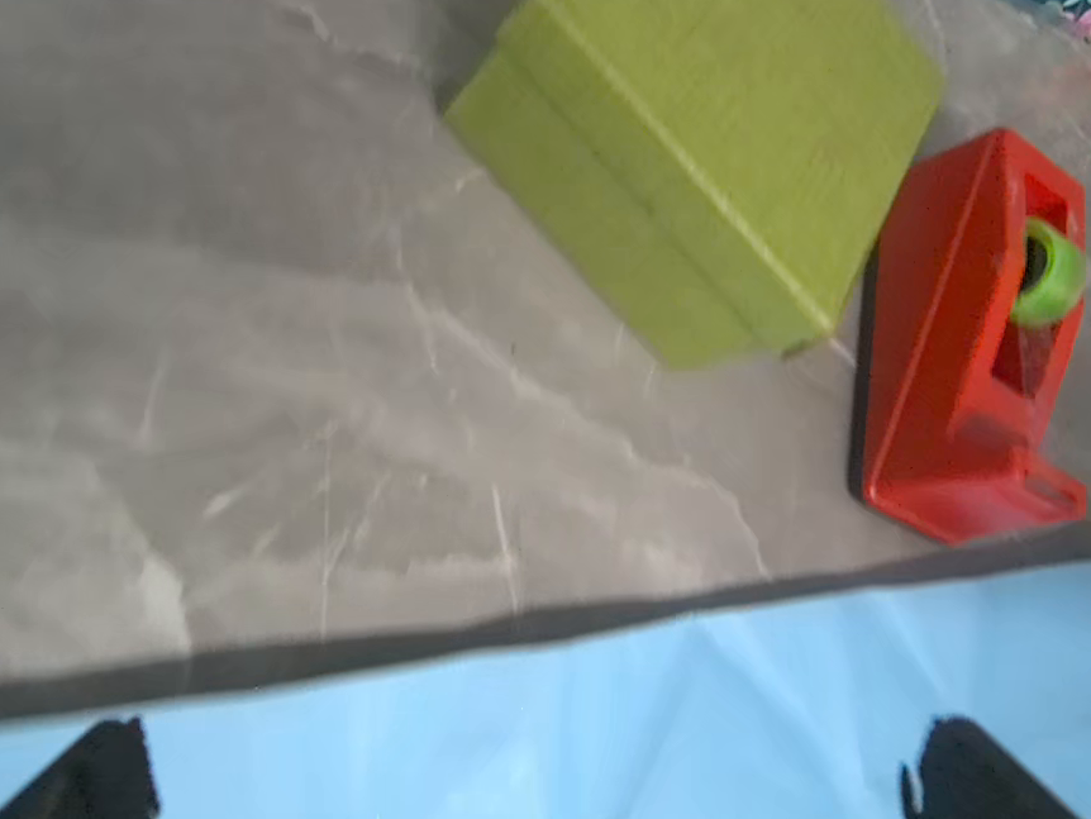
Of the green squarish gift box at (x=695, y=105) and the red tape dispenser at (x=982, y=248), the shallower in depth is the green squarish gift box.
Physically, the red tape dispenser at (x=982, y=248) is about 15.7 centimeters in length.
